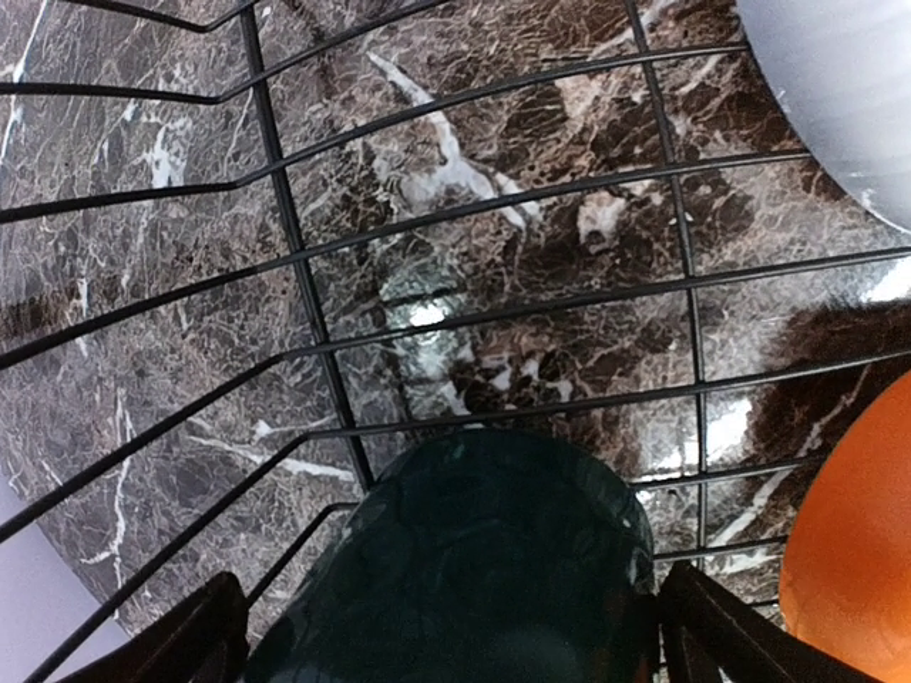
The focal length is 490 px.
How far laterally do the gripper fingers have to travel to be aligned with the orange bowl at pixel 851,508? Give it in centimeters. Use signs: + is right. +9.7
